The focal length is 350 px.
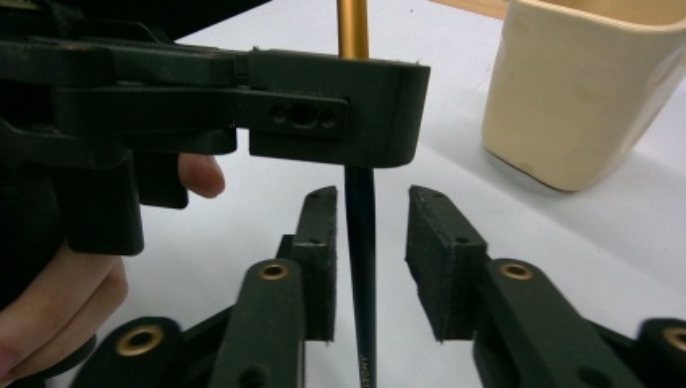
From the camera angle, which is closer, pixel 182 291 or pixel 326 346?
pixel 326 346

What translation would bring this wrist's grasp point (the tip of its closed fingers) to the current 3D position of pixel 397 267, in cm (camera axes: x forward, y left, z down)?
(9.4, -2.3, 3.7)

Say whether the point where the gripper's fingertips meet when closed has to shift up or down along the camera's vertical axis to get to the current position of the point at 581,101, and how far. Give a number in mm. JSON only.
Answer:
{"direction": "up", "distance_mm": 54}

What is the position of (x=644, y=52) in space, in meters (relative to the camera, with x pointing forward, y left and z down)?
(0.150, -0.130, -0.061)

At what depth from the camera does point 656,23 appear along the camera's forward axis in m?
0.199

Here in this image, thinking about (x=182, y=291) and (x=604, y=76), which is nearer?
(x=604, y=76)

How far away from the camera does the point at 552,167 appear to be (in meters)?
0.215

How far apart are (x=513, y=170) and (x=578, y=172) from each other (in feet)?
0.146

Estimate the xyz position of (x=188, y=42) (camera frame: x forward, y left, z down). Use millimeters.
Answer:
(459, 202, -198)

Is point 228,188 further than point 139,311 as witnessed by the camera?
Yes

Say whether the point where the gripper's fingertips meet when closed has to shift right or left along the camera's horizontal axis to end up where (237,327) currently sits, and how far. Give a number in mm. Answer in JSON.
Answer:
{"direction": "left", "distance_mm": 26}

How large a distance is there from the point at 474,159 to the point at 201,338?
0.774 feet

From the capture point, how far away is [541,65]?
7.31 inches

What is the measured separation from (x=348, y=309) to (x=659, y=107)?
0.208 meters

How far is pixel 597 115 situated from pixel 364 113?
0.509 ft

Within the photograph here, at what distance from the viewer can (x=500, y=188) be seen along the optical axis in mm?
237

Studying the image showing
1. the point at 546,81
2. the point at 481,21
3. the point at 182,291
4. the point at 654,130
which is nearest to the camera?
the point at 546,81

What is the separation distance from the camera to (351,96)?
85mm

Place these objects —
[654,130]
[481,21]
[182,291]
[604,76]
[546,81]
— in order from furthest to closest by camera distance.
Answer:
[481,21] > [654,130] > [182,291] > [546,81] > [604,76]

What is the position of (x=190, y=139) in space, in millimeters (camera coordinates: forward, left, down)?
(94, 41, -14)

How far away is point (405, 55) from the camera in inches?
14.63

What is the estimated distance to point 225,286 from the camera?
0.691 ft

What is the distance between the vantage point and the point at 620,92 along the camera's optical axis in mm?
165

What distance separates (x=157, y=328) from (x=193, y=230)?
196 millimetres

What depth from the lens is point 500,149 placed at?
0.242 meters

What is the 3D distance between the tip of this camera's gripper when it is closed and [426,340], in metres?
0.100

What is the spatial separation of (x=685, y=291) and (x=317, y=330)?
20.6 cm
